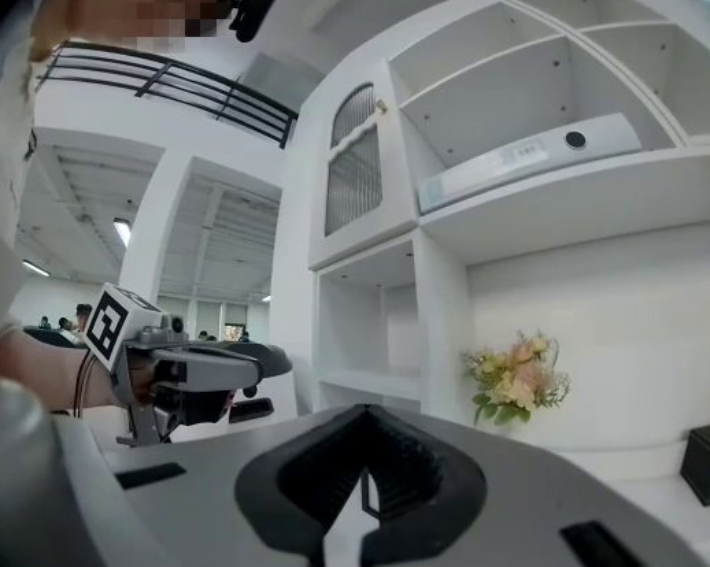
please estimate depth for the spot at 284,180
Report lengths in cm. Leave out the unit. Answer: 172
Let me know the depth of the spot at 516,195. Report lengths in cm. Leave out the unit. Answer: 21
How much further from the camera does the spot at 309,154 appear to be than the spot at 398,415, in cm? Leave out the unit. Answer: 131
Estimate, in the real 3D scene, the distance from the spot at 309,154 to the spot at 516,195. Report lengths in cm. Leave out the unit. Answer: 155
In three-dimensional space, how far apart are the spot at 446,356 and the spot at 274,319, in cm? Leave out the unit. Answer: 122
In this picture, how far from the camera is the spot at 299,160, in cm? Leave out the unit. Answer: 154
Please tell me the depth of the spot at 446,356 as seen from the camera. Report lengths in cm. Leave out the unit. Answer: 29
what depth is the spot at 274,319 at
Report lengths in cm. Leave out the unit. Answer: 131
